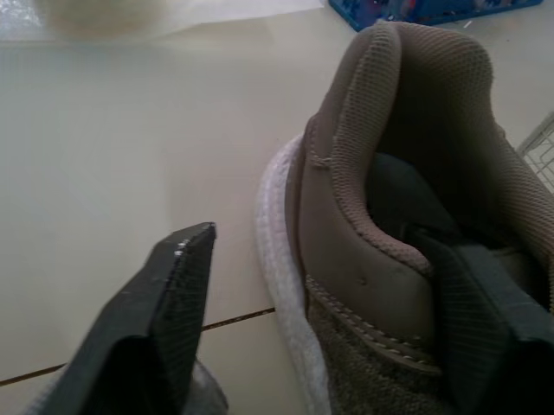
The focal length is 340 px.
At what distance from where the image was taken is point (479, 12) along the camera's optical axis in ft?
1.135

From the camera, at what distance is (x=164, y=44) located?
0.259m

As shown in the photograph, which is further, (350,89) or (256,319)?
(256,319)

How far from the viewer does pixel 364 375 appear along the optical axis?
0.085 m

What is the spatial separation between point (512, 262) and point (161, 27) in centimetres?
28.0

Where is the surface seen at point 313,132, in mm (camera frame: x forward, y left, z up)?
(99, -10, 21)

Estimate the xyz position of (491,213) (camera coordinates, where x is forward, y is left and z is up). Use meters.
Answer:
(0.100, -0.063, -0.002)

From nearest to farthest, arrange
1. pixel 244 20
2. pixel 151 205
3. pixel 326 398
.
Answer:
pixel 326 398
pixel 151 205
pixel 244 20

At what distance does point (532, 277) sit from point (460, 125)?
44 millimetres

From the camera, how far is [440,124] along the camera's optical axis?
97 mm

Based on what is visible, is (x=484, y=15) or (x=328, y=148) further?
(x=484, y=15)

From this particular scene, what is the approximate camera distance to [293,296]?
139 mm

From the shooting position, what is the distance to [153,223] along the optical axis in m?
0.166

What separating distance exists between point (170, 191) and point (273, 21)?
19.8 centimetres

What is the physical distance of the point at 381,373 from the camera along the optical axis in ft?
0.263

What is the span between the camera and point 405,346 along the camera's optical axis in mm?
77

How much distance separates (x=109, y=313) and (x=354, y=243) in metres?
0.055

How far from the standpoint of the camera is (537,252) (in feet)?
0.284

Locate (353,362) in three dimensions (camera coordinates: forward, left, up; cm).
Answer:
(8.8, -1.9, -4.1)

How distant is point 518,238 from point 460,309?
4.0cm

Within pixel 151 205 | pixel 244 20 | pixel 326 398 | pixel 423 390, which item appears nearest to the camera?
pixel 423 390

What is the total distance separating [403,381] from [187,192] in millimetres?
136

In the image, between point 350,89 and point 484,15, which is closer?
point 350,89
